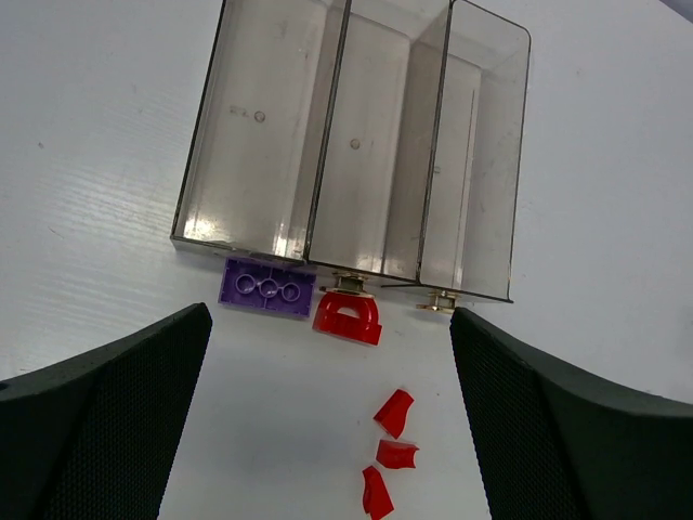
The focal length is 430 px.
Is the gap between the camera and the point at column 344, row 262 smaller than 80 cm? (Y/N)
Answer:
Y
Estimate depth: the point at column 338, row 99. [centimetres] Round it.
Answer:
34
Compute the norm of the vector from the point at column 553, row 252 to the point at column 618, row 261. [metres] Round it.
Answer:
0.09
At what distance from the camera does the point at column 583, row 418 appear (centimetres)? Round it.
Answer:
7
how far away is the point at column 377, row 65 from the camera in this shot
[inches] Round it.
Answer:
14
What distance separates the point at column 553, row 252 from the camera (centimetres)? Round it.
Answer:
41
